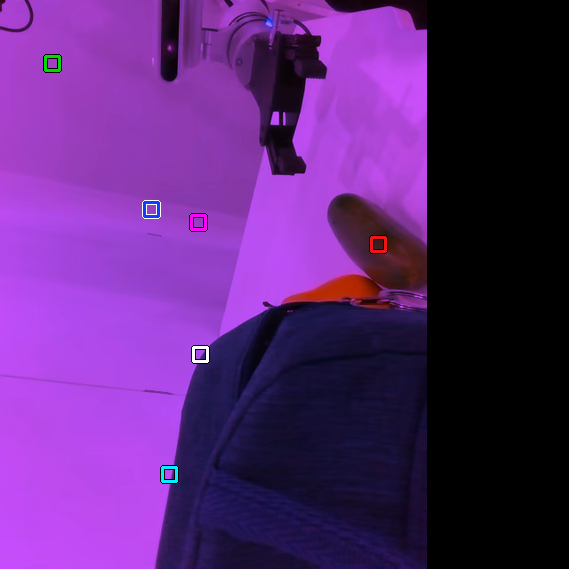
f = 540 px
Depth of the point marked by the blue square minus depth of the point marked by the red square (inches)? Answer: Approximately 47.2 inches
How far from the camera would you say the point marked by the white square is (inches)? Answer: Approximately 38.7 inches
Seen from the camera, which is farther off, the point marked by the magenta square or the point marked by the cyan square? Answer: The point marked by the magenta square
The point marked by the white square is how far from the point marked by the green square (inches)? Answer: Approximately 39.7 inches
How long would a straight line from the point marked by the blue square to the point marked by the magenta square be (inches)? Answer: Approximately 5.8 inches
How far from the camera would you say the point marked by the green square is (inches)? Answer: Approximately 59.7 inches
